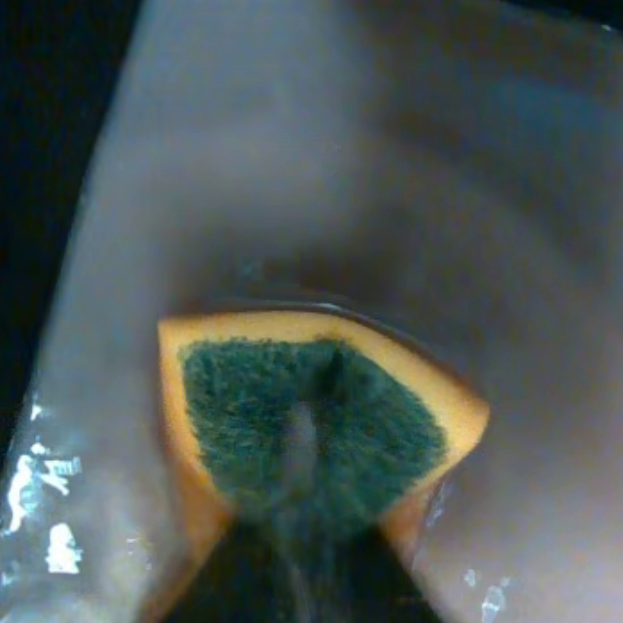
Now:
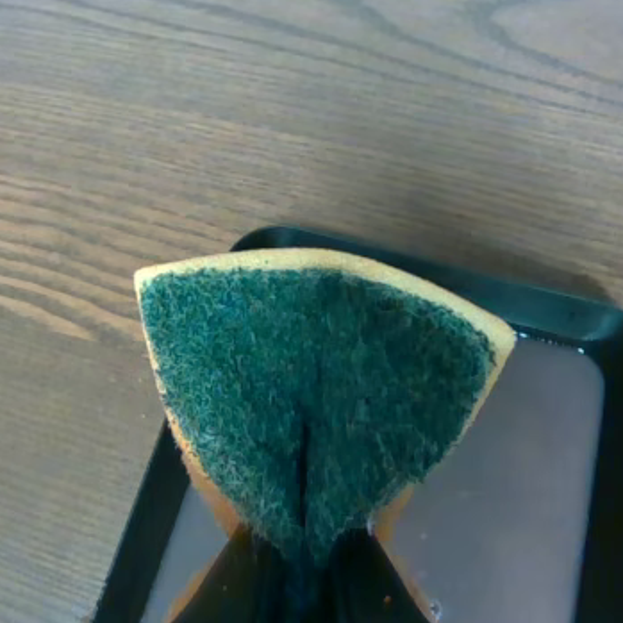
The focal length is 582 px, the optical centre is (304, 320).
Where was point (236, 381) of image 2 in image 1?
moved
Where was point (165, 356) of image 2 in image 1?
moved
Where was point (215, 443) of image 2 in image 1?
moved
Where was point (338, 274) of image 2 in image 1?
moved
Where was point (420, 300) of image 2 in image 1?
moved
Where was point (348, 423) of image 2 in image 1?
moved
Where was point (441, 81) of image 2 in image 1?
out of view
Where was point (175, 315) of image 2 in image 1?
moved
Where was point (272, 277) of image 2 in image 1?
moved
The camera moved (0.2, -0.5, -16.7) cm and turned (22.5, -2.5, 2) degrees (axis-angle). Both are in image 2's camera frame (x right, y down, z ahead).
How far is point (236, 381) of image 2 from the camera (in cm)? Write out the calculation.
Same point in image 1: it moved, so can't triangulate
Depth: about 8.3 cm
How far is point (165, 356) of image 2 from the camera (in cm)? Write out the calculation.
Same point in image 1: it moved, so can't triangulate
Depth: about 8.4 cm
